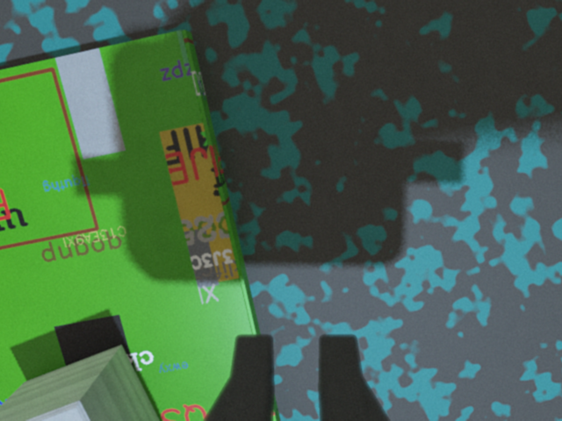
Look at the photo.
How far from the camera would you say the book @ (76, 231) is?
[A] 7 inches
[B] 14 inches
[A] 7 inches
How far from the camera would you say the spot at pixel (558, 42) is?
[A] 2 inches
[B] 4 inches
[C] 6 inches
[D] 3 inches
[C] 6 inches
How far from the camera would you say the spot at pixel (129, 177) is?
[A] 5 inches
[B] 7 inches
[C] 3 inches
[B] 7 inches
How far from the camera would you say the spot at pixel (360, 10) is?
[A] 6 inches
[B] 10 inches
[A] 6 inches
